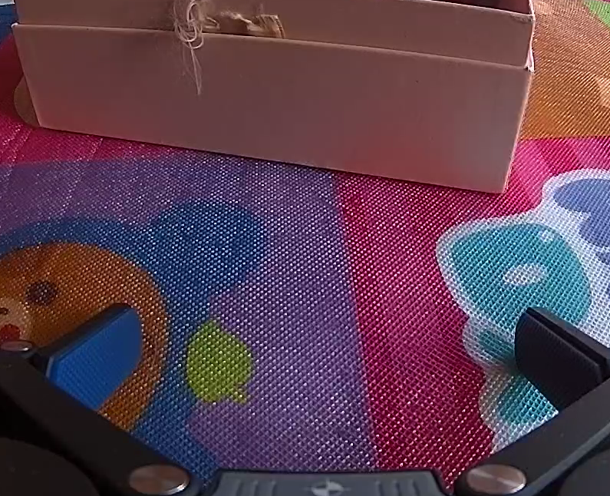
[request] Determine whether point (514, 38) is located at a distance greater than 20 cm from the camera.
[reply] no
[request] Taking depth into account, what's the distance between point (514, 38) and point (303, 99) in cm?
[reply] Around 7.3 cm.
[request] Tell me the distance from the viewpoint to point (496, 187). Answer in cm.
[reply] That's 19.3 cm.
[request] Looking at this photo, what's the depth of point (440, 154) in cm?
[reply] About 18.9 cm.
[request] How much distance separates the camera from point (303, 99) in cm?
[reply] Approximately 18.8 cm.
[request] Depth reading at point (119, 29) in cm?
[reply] Approximately 18.5 cm.
